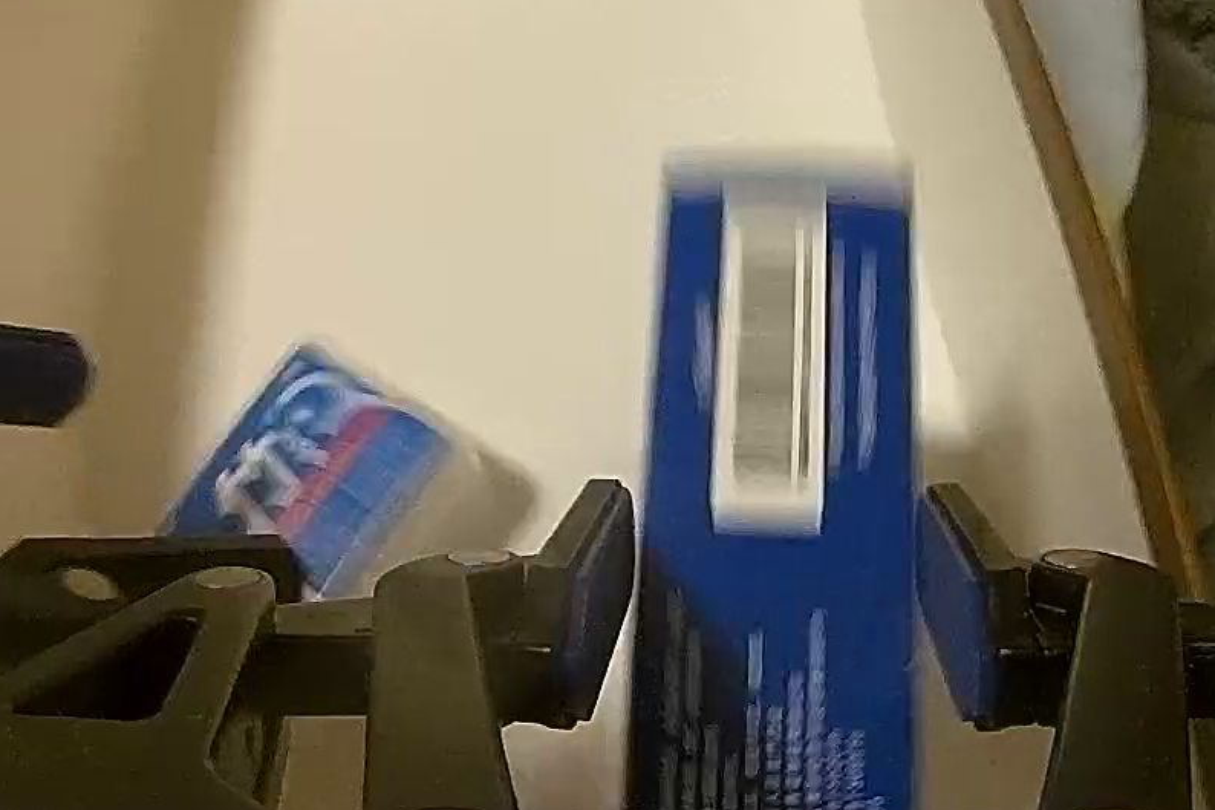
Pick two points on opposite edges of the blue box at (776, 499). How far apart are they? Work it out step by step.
Physical size ≈ 2.9 cm
Endpoints: (644, 499), (915, 500)
Apparent size = √((915 - 644)² + (500 - 499)²) = 271 px
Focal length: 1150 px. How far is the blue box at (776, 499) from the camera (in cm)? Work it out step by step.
Distance = focal length · physical size / apparent size = 1150 · 2.9 / 271 = 12.3 cm
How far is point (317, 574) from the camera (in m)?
0.23
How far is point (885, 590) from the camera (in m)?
0.12
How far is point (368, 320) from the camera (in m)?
0.30
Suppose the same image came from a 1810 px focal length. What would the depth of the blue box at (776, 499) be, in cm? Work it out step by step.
Distance = focal length · physical size / apparent size = 1810 · 2.9 / 271 = 19.4 cm
